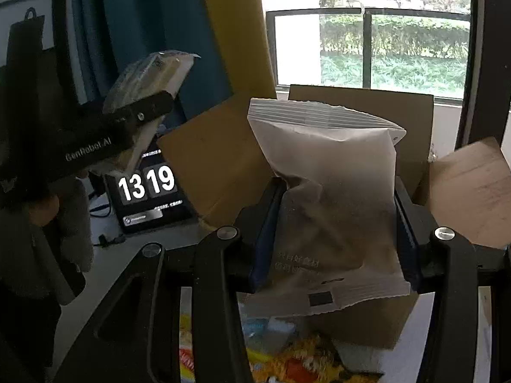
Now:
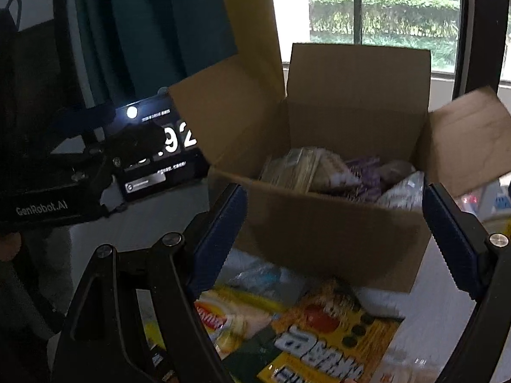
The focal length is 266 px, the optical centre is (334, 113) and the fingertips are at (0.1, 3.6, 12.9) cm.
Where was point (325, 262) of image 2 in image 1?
[309, 318]
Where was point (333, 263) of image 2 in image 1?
[319, 316]
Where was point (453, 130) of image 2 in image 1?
[451, 188]
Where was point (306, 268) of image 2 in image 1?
[292, 319]
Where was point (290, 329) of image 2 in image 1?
[269, 380]
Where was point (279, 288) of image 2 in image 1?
[265, 336]
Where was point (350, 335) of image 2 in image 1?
out of view
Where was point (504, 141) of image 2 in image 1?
[502, 207]
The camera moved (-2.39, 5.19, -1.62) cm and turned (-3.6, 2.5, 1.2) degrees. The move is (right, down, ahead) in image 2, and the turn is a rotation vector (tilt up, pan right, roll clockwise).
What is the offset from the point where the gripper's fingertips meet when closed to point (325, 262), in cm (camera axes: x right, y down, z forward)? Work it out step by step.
In image 1: (309, 318)
Lens distortion: too large to triangulate
Depth ≈ 26.4 cm
Right of the camera ≈ -1.0 cm
Down from the camera ≈ 16.7 cm
From the fingertips = (right, down, depth) − fingertips = (-1.0, 16.7, 26.4) − (0.1, 3.6, 12.9) = (-1.1, 13.1, 13.5) cm
Between the fingers? no
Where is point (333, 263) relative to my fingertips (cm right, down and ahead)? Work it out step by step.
In image 1: (319, 316)
Lens distortion: too large to triangulate
Depth ≈ 26.1 cm
Right of the camera ≈ 0.0 cm
Down from the camera ≈ 16.7 cm
From the fingertips = (right, down, depth) − fingertips = (0.0, 16.7, 26.1) − (0.1, 3.6, 12.9) = (-0.1, 13.1, 13.2) cm
Between the fingers? no
